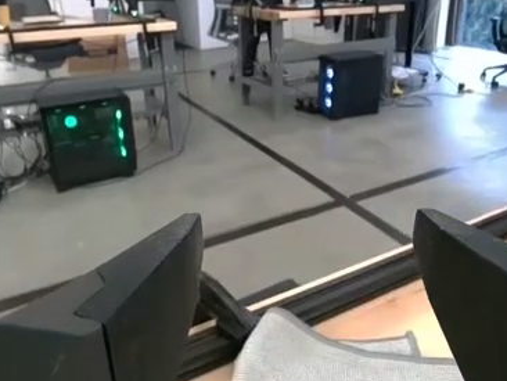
The Euclidean distance from the gripper fingertips to the grey cloth at column 295, row 363 is 8.5 in.
